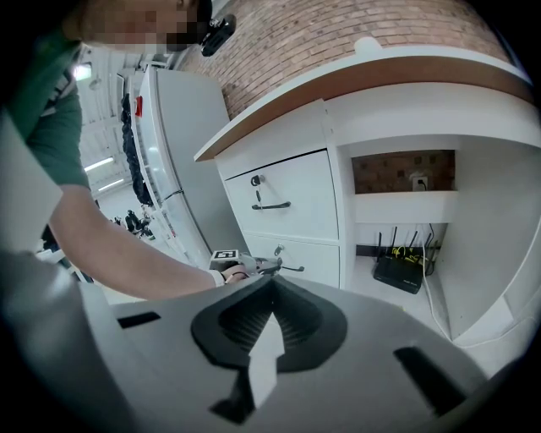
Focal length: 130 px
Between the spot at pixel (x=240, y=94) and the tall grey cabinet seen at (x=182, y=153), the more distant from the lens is the spot at pixel (x=240, y=94).
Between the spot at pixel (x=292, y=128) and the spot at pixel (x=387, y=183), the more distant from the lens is the spot at pixel (x=387, y=183).
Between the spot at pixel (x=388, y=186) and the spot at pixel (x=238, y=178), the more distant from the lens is the spot at pixel (x=388, y=186).
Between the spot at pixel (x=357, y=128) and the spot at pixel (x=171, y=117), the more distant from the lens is the spot at pixel (x=171, y=117).
